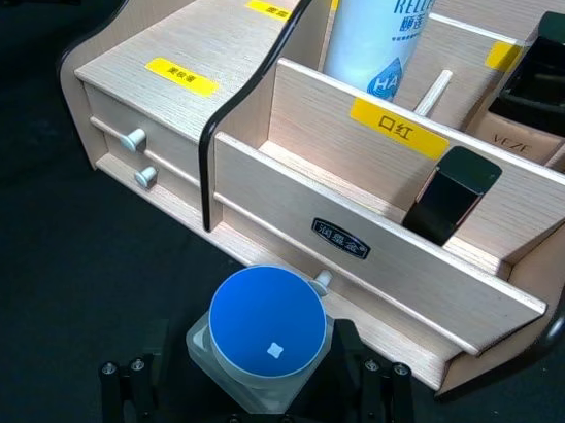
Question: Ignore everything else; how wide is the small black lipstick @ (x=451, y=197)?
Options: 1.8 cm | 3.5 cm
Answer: 1.8 cm

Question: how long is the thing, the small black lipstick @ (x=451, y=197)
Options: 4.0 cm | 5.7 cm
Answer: 4.0 cm

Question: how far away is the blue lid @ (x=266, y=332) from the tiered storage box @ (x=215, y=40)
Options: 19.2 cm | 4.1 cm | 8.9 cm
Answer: 19.2 cm

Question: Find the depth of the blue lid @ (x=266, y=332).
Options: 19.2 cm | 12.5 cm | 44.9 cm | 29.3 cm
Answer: 19.2 cm

